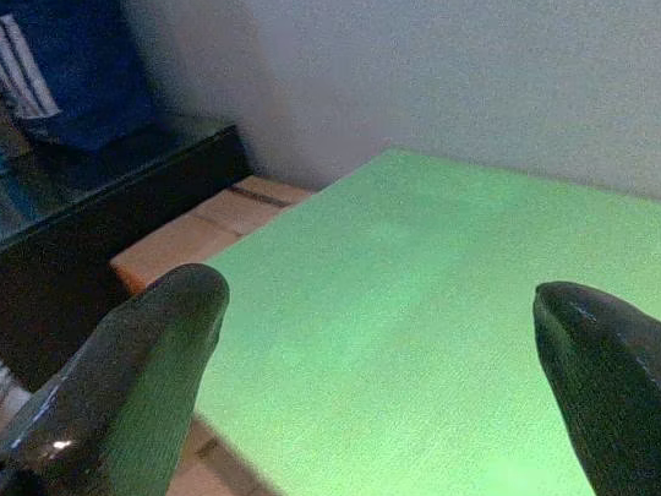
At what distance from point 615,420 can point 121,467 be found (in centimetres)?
7.1

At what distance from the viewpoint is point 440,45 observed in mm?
544

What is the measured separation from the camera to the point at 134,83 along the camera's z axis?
92.0 cm

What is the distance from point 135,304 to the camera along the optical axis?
0.082 meters

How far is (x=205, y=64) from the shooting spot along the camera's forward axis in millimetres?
841

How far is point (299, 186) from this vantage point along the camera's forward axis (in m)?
0.852

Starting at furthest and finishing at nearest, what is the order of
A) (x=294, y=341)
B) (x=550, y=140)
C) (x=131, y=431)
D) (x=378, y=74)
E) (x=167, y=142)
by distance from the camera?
(x=167, y=142)
(x=378, y=74)
(x=550, y=140)
(x=294, y=341)
(x=131, y=431)

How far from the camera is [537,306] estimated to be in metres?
0.101

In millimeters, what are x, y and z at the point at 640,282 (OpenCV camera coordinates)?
(251, 28, 396)

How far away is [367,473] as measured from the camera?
11.80 inches

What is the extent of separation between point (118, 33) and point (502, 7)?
697mm

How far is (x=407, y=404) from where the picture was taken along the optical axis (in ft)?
1.097

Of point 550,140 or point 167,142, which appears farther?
point 167,142

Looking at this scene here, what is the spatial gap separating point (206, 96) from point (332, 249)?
1.699 feet

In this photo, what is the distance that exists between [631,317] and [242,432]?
305 mm

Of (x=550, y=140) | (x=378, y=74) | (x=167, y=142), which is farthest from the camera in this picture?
(x=167, y=142)

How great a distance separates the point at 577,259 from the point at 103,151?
77.0 centimetres

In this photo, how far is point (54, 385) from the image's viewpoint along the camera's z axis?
0.065m

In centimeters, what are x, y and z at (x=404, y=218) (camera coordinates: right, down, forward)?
(7.9, -3.1, 52.9)

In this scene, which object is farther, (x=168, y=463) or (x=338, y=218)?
(x=338, y=218)

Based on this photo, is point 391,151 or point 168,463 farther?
point 391,151

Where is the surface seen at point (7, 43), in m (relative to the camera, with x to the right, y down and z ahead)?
(-0.514, -0.326, 0.792)

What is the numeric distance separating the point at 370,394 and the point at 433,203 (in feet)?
0.863
